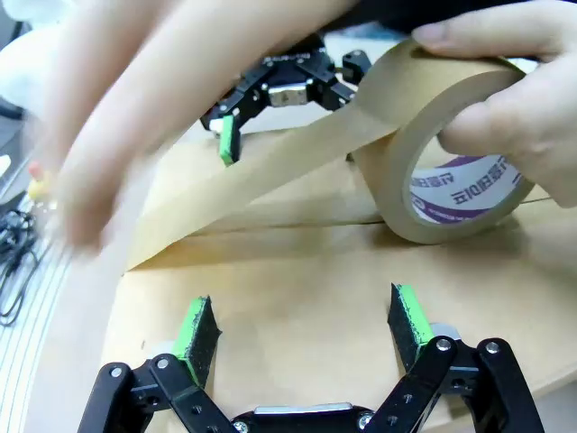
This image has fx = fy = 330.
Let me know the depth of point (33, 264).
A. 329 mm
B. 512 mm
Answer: B
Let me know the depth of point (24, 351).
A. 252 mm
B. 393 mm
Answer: B
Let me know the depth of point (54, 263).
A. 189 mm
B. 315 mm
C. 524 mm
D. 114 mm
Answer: C
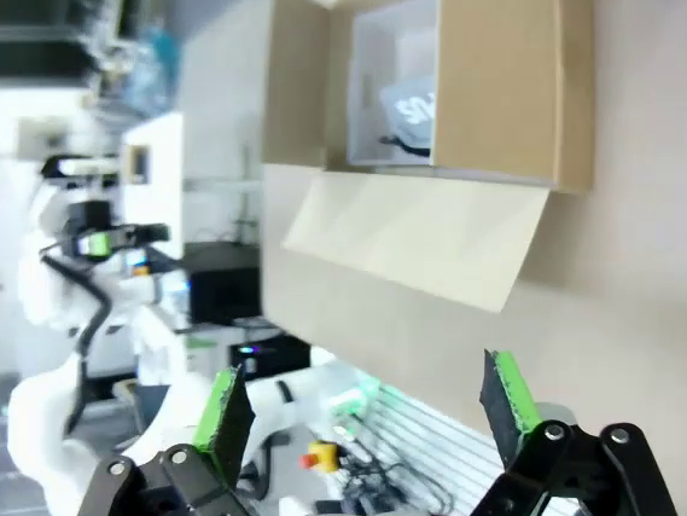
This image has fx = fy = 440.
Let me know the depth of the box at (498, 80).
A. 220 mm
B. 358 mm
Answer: B
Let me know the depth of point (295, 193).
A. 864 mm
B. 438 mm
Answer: A
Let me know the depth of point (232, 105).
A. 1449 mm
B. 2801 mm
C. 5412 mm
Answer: B
